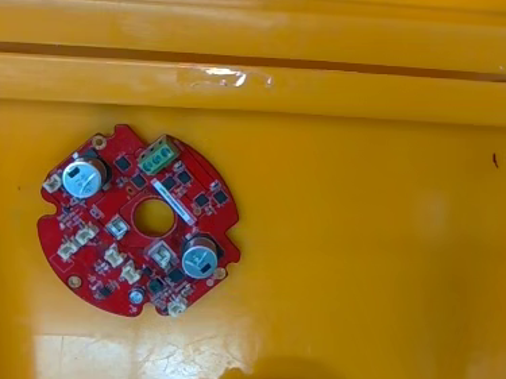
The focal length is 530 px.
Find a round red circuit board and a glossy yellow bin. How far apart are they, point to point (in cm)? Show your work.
Round red circuit board: pixel (100, 250), depth ~ 25.2 cm
Glossy yellow bin: pixel (431, 139), depth ~ 25.1 cm
Difference across the image ~ 16.6 cm
Depth difference = 25.2 - 25.1 = 0.1 cm
Straight-line distance = sqrt(difference across the image**2 + depth difference**2) = sqrt(16.6**2 + 0.1**2) = 16.6 cm
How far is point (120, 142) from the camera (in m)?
0.24
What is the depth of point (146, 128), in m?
0.24
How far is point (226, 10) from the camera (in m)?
0.17
